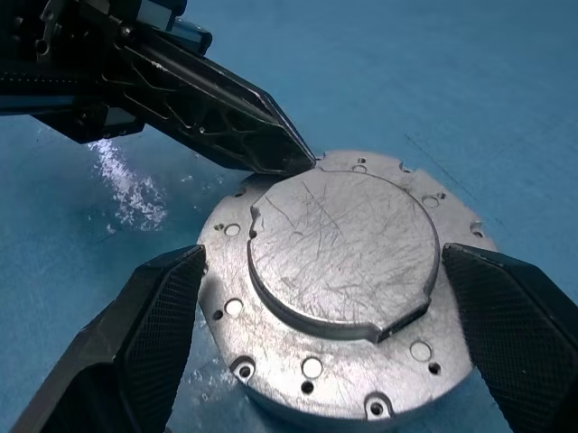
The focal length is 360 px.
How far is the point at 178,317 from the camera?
8.2 centimetres

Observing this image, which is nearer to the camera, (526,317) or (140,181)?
(526,317)

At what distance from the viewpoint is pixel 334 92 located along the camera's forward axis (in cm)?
23.7

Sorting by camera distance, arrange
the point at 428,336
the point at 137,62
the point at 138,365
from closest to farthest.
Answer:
the point at 138,365 < the point at 428,336 < the point at 137,62

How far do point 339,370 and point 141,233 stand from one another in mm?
118

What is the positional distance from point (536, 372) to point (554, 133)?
183mm

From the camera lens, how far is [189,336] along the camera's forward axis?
0.304ft

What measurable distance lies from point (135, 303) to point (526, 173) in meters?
0.190

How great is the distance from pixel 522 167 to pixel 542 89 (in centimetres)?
8.2

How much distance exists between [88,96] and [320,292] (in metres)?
0.104

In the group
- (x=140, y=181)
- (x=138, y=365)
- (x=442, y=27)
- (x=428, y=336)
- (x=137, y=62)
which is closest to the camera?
(x=138, y=365)

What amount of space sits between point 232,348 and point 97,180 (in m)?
0.141

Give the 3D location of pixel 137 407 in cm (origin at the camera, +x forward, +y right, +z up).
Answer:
(6.3, -2.7, -3.5)

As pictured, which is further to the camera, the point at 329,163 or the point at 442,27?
the point at 442,27

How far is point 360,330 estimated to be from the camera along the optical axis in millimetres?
93

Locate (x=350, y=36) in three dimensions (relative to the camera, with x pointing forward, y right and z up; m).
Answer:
(0.288, 0.053, 0.146)

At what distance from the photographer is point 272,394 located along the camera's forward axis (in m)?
0.087

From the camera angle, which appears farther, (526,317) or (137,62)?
(137,62)

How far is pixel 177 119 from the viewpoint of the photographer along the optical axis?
0.124 meters

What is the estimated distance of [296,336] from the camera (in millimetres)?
94

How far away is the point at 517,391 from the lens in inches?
2.78

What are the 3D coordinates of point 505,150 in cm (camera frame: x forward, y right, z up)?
(19.1, 11.9, 3.5)

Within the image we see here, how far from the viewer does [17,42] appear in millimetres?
108
